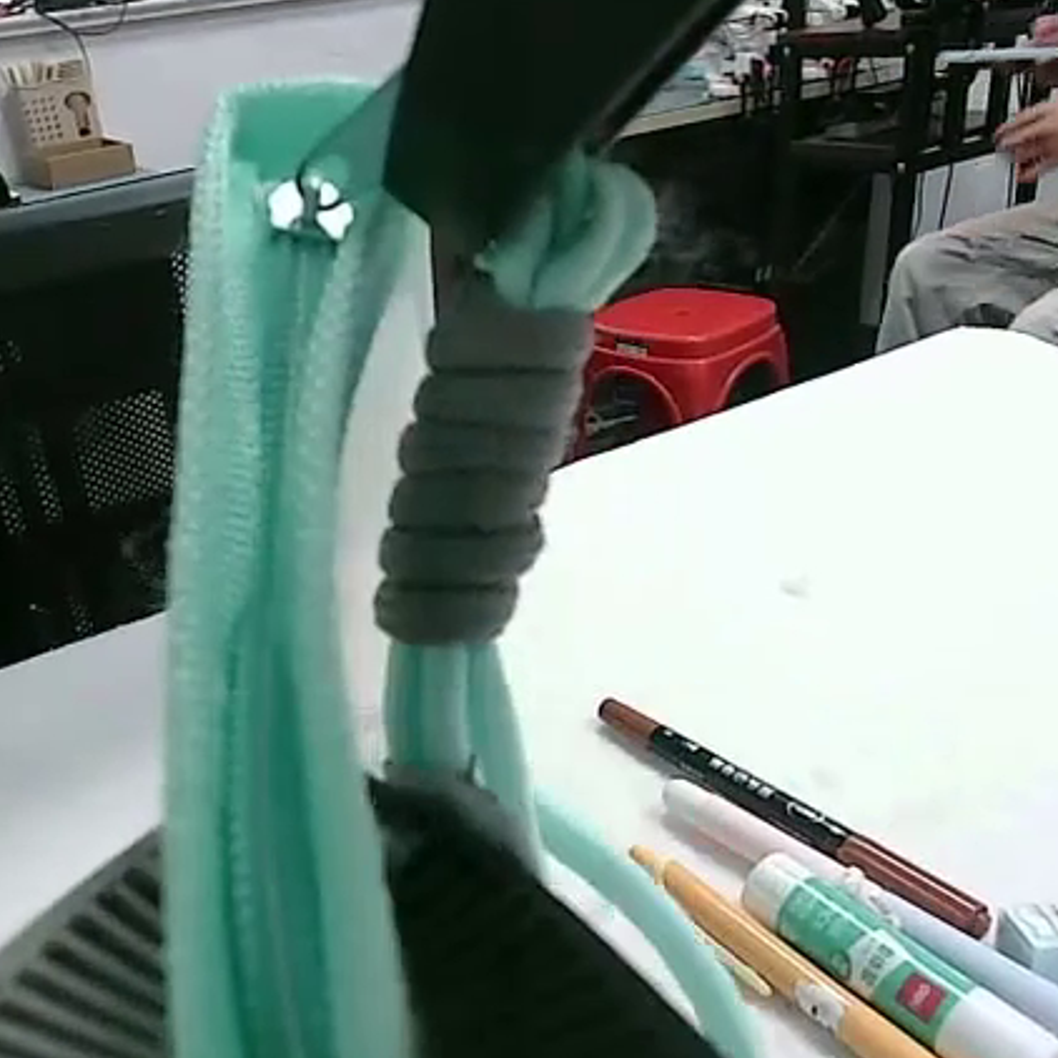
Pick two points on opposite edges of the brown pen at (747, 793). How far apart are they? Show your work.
True span ≈ 14.7 cm
Endpoints: (598, 711), (988, 927)
Span in pixels = sqrt((988 - 598)^2 + (927 - 711)^2) = 446 px
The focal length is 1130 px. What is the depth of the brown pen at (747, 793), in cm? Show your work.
Distance from the camera = focal length * true span / span in pixels = 1130 * 14.7 / 446 = 37.2 cm
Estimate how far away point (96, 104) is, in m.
2.268
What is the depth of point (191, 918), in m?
0.099
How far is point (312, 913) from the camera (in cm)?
10.0
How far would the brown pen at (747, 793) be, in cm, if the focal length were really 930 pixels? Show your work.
Distance from the camera = focal length * true span / span in pixels = 930 * 14.7 / 446 = 30.7 cm
